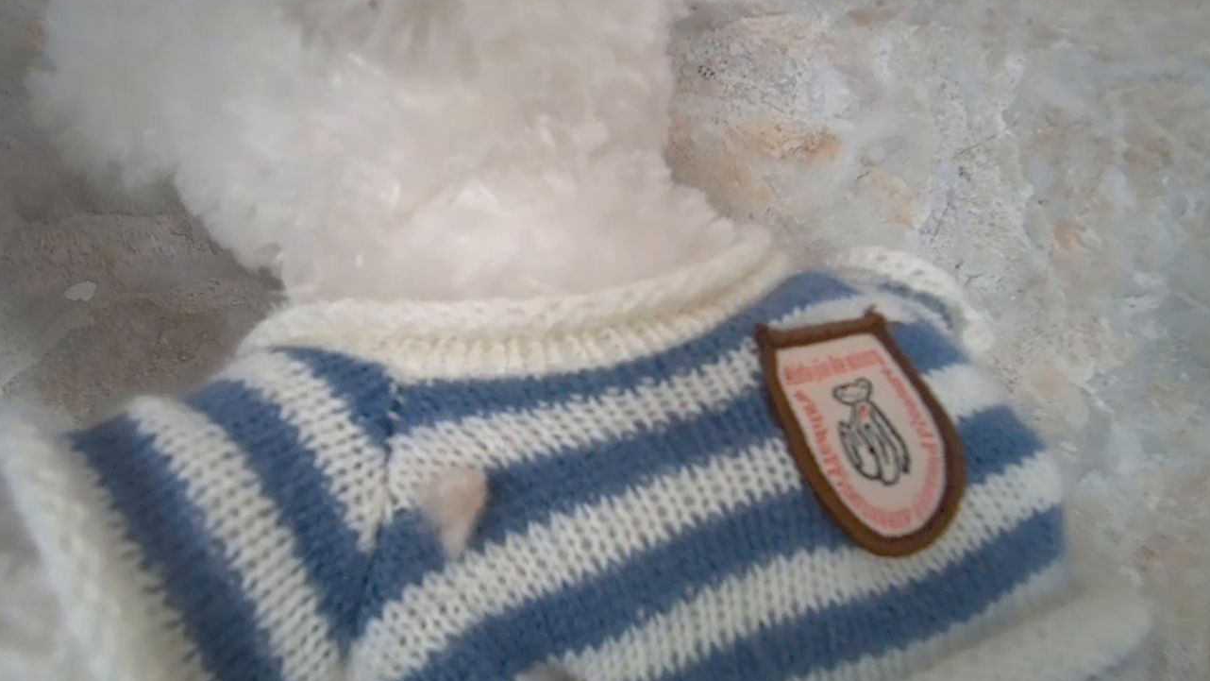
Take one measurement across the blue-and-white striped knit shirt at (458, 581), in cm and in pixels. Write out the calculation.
Actual span ≈ 13.9 cm
Edge pixels: (75, 631), (1060, 504)
Span in the image = √((1060 - 75)² + (631 - 504)²) = 993 px
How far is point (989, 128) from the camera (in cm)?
21.4
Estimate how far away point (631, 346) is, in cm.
9.5
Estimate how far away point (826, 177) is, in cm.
20.8
